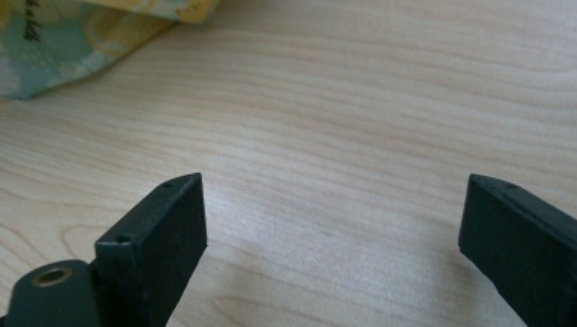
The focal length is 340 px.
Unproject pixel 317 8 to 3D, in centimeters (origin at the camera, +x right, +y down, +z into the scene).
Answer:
(1.5, -7.9, 17.2)

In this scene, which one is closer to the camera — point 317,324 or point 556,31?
point 317,324

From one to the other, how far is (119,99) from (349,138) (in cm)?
10.9

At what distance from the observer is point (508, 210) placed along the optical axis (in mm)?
70

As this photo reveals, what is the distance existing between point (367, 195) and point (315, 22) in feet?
0.314

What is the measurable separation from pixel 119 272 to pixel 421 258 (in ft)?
0.284

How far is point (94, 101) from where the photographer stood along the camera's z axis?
0.163 meters

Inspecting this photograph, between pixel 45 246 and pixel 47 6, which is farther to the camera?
pixel 47 6

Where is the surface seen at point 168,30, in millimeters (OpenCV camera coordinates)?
(-63, -71, 182)

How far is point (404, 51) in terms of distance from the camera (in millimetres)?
149

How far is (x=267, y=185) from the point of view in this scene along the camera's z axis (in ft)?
0.417

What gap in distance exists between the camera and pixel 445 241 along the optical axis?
0.107 m

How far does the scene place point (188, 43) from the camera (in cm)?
17.3

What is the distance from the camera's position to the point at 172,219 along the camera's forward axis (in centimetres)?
7.4

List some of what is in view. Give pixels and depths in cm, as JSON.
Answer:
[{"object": "cloth", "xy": [77, 31], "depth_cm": 16.7}]

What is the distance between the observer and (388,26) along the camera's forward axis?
15.8cm

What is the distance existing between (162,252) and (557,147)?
0.440ft

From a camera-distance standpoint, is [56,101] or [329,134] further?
[56,101]
